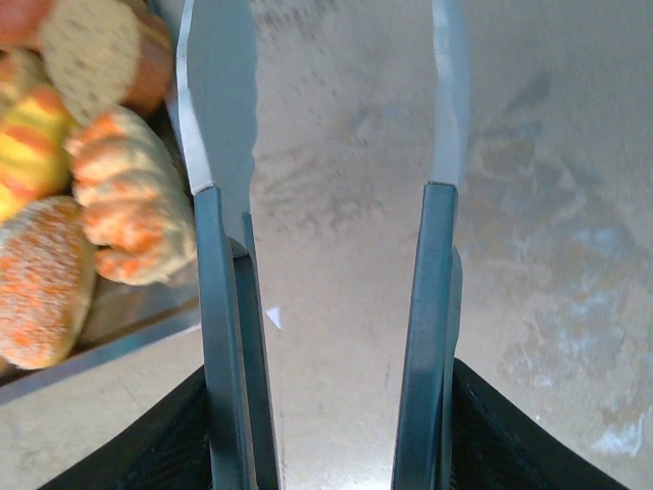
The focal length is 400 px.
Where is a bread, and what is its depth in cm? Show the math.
Pixel: (46, 252)
Edges: (47, 198), (47, 365)
Span in the image = 365 − 198 = 167 px
True span ≈ 11.0 cm
Distance from the camera = focal length × true span / span in the image = 400 × 11.0 / 167 = 26.3 cm
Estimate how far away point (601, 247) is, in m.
0.21
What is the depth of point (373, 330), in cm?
23.5
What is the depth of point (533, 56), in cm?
22.9
